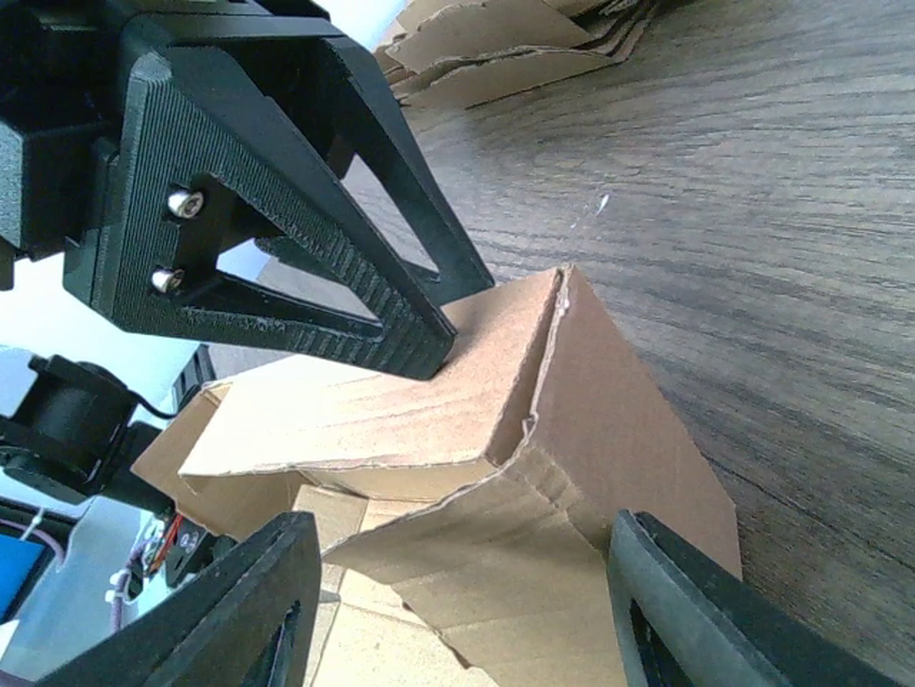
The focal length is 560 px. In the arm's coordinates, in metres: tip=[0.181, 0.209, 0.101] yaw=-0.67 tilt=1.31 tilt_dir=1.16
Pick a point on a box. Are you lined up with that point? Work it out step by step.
Box: pixel (525, 480)
Spot straight below the gripper: (535, 578)
Offset right in the picture ≈ 0.014 m
Offset up in the picture ≈ 0.006 m
Picture right, in the arm's axes = (cos(yaw), sin(yaw)) = (cos(-0.67), sin(-0.67)) = (0.784, -0.621)
Picture up, in the arm's axes = (-sin(yaw), cos(yaw)) = (0.621, 0.784)
Move = offset right × picture right + offset up × picture up = 0.014 × (0.784, -0.621) + 0.006 × (0.621, 0.784) = (0.015, -0.004) m
Target = tip + move = (0.181, 0.209) + (0.015, -0.004) = (0.196, 0.205) m
Length of the move = √(0.015² + (-0.004)²) = 0.016 m
Lined up (within 0.02 m)? 0.016 < 0.02, so yes
